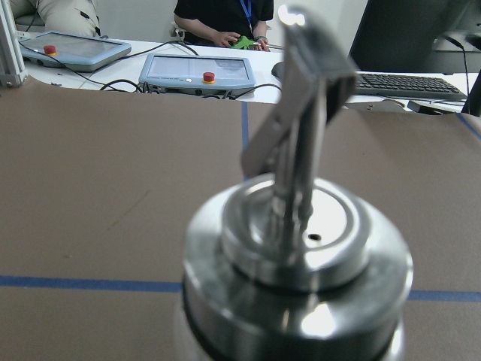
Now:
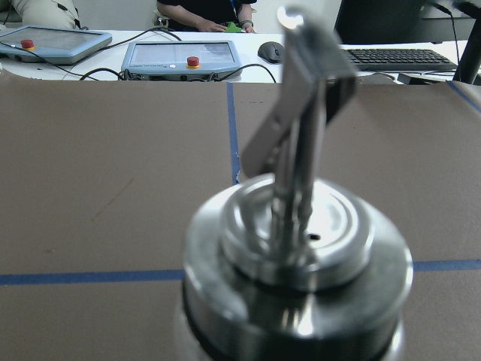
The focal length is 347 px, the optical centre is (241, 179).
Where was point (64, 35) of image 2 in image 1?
[85, 43]
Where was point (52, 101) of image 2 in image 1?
[74, 110]
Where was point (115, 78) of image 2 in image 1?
[133, 89]
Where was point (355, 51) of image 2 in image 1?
[367, 76]
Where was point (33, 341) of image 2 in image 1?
[49, 342]
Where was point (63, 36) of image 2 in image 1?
[84, 44]
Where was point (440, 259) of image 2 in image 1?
[442, 289]
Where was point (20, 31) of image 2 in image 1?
[43, 36]
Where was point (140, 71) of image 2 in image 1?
[157, 83]
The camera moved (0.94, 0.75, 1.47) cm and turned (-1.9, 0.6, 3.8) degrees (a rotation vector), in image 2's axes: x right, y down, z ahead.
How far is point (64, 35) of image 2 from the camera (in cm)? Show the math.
In image 1: (85, 43)
Lens distortion: small
With the camera's turn undone = (85, 43) rotated by (1.9, -0.6, -3.8) degrees = (69, 40)
Parallax in x = 69 - 64 = 5 px, too small to triangulate
Estimated depth ≈ 101.0 cm
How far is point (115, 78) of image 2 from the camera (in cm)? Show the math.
In image 1: (133, 89)
Lens distortion: small
With the camera's turn undone = (133, 89) rotated by (1.9, -0.6, -3.8) degrees = (122, 84)
Parallax in x = 122 - 115 = 7 px, too small to triangulate
Estimated depth ≈ 85.7 cm
